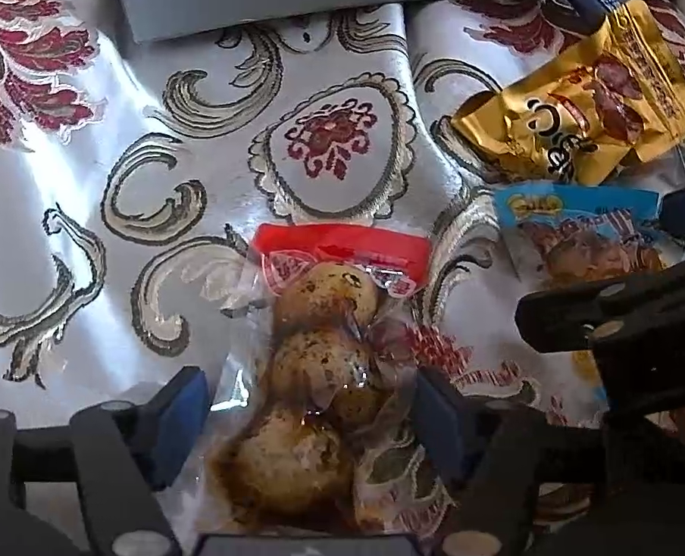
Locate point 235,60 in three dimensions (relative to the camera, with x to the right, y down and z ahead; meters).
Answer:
(-0.054, -0.110, 0.266)

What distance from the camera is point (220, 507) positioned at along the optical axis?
5.12 inches

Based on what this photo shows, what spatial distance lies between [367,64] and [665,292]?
16.8 cm

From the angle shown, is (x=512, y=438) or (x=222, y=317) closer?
(x=512, y=438)

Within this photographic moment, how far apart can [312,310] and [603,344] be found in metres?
0.086

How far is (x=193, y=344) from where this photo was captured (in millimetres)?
168

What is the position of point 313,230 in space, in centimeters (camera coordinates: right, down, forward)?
(-1.0, -1.6, 19.2)

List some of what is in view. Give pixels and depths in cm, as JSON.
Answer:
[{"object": "egg packet", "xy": [315, 388], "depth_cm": 14.8}]

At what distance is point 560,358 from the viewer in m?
0.174

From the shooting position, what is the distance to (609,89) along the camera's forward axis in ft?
0.668

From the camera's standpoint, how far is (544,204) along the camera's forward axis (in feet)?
0.664

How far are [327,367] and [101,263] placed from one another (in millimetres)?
92

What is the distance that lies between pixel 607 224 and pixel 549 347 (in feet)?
0.217

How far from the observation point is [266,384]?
15.3cm

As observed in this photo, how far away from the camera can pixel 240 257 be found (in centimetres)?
18.4

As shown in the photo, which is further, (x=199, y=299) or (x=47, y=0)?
(x=47, y=0)

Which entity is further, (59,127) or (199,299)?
(59,127)

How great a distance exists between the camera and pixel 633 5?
0.642 feet
